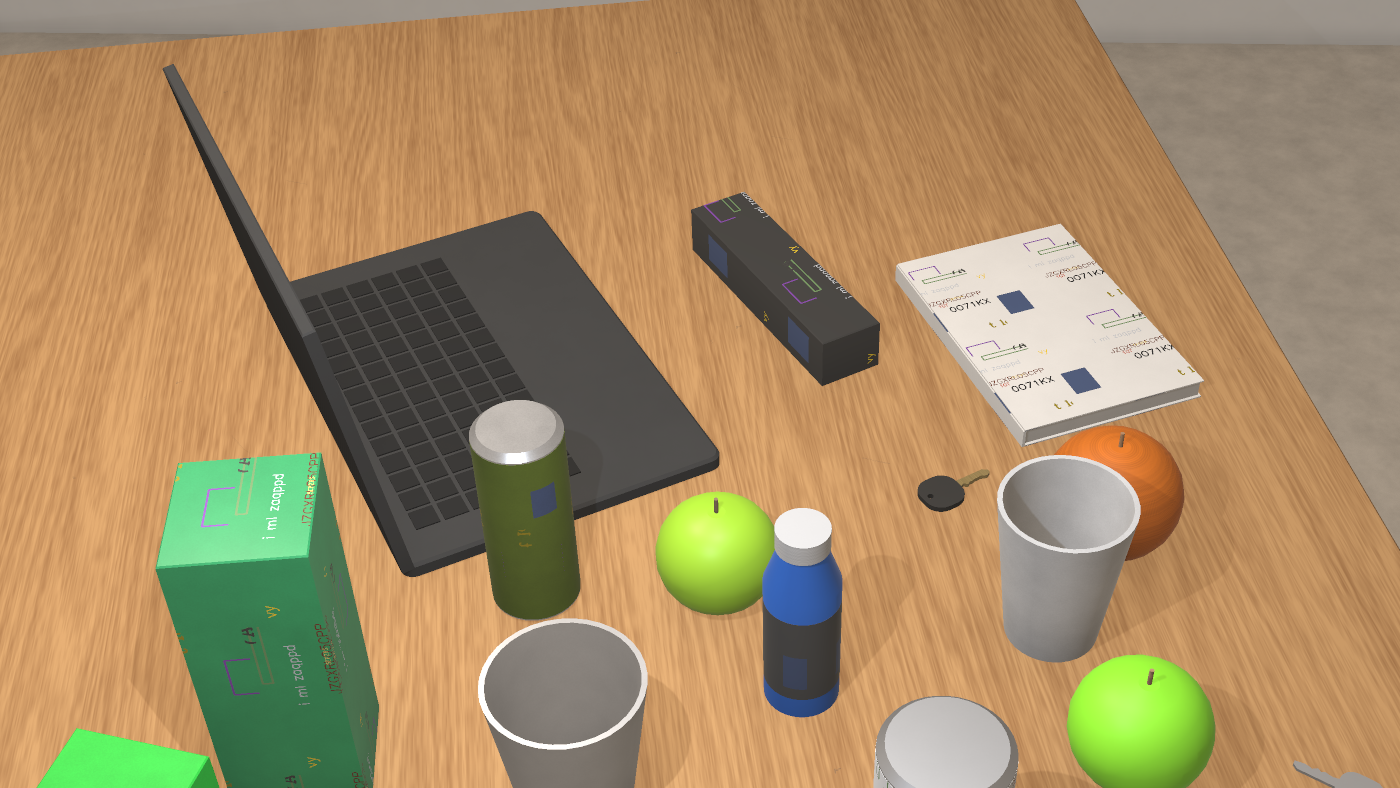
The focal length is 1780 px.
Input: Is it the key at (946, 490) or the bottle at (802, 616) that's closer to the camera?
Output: the bottle
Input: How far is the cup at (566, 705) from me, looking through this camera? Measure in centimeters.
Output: 95.3 centimetres
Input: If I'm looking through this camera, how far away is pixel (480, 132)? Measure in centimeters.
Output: 146.9 centimetres
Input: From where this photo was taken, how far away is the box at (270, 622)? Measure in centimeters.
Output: 85.2 centimetres
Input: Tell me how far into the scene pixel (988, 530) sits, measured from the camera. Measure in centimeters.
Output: 110.0 centimetres
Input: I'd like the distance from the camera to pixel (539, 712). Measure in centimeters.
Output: 94.9 centimetres
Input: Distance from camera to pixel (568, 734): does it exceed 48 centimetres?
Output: yep
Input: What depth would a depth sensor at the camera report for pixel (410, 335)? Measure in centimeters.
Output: 124.5 centimetres
